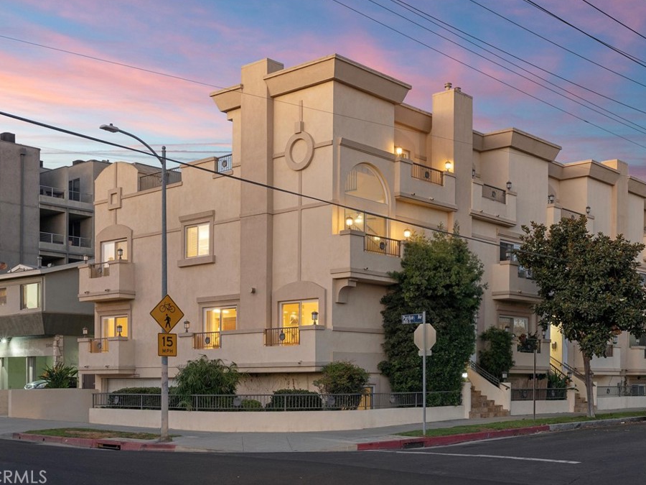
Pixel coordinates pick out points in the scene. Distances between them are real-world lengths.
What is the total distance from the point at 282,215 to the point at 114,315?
11.4m

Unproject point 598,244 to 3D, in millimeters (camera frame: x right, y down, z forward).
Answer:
(11063, 86, 34175)

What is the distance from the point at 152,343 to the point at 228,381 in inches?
361

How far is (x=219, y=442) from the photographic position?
24.1m

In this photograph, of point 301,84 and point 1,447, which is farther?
point 301,84

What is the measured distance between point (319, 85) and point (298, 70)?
985 mm

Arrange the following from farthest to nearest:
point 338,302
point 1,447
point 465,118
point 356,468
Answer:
point 465,118 → point 338,302 → point 1,447 → point 356,468

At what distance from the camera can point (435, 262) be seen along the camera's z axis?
3173cm

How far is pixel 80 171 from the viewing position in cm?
7152

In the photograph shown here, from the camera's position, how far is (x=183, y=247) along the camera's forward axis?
36.9m

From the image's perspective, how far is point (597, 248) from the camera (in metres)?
33.7

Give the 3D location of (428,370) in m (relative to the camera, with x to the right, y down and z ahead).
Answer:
(3.94, 4.75, 31.64)

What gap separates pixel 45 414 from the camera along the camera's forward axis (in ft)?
114

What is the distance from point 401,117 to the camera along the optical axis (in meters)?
35.7

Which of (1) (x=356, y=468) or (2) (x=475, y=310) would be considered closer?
(1) (x=356, y=468)

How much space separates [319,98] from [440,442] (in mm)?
13892

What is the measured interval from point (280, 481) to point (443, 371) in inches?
679

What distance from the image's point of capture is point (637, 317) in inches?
1285

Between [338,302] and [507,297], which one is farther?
[507,297]

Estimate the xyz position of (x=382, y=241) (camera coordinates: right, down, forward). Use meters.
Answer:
(2.28, -0.03, 32.32)

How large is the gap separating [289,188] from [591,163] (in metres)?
19.5

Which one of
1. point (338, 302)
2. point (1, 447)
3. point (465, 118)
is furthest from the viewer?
point (465, 118)

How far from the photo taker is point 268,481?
15.7 meters
